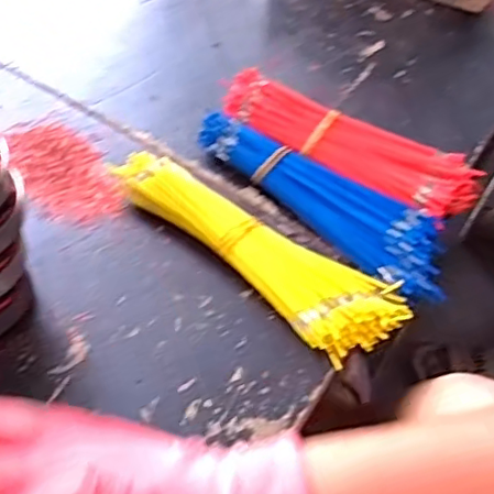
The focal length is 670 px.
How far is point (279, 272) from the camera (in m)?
0.54
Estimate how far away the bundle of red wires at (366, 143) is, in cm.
64.1
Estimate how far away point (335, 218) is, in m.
0.58
